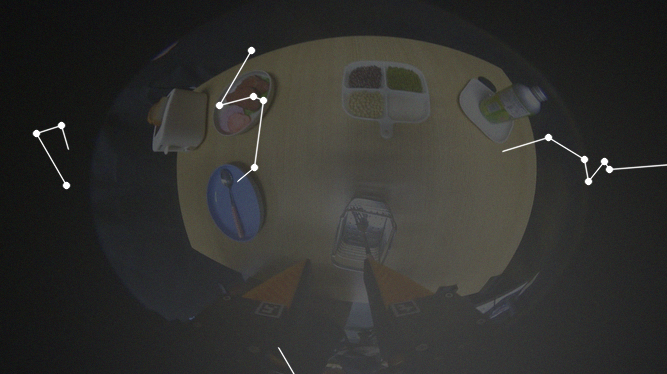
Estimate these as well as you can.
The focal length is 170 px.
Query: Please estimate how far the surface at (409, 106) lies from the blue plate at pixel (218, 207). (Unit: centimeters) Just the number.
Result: 51.9
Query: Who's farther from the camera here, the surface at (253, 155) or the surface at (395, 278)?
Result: surface at (253, 155)
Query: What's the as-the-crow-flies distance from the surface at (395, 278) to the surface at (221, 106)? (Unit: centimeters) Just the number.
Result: 54.0
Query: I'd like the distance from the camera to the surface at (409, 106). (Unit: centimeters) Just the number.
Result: 23.4
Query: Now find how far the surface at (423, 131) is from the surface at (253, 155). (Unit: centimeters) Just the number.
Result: 34.2
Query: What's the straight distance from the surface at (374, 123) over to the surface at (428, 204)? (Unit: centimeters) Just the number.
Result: 18.6
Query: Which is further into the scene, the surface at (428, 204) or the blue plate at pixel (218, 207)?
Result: blue plate at pixel (218, 207)
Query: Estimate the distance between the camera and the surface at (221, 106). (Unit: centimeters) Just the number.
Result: 32.3
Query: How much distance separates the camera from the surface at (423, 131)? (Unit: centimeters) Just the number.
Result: 24.7
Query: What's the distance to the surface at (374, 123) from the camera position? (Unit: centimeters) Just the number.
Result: 26.4
